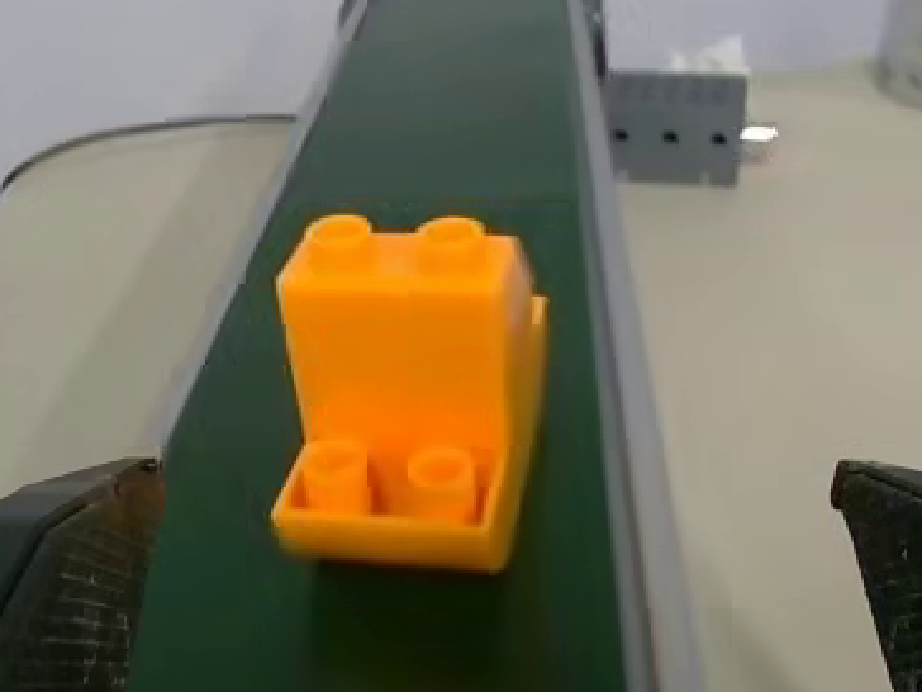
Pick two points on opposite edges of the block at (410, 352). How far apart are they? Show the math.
Actual size ≈ 4.6 cm
Endpoints: (405, 567), (413, 233)
Apparent size = √((413 − 405)² + (567 − 233)²) = 334 px
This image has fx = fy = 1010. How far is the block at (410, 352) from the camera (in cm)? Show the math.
Distance = focal length × actual size / apparent size = 1010 × 4.6 / 334 = 13.9 cm
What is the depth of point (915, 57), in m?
0.446
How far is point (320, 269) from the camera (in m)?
0.134
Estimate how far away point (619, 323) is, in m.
0.192
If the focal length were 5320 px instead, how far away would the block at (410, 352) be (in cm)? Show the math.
Distance = focal length × actual size / apparent size = 5320 × 4.6 / 334 = 73.3 cm
